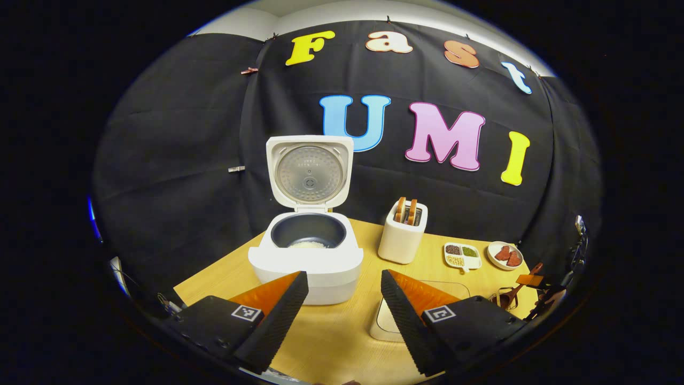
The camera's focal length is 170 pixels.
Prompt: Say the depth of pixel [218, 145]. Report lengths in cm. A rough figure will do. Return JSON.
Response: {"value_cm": 70}

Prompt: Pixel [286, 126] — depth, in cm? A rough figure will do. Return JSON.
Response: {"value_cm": 77}

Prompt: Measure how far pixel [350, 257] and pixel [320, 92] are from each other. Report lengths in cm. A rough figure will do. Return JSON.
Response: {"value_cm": 82}

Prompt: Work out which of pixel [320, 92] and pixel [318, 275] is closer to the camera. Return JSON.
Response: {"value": "pixel [318, 275]"}

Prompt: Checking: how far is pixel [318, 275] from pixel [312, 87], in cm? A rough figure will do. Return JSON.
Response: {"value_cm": 89}

